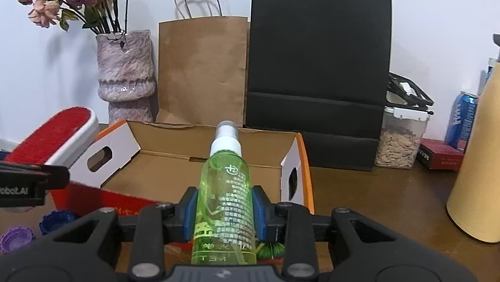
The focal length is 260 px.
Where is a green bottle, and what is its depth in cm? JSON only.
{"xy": [224, 238], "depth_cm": 10.4}
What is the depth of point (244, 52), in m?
0.49
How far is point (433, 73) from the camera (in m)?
0.45
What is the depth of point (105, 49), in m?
0.49
